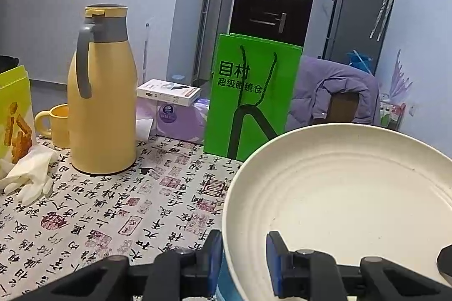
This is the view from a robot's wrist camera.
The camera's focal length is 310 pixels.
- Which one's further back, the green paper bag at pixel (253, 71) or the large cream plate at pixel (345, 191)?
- The green paper bag.
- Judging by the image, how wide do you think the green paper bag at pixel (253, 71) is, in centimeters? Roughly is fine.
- 17 centimeters.
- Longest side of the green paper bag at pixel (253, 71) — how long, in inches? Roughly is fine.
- 11 inches.
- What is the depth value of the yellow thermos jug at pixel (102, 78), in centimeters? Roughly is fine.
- 49 centimeters.
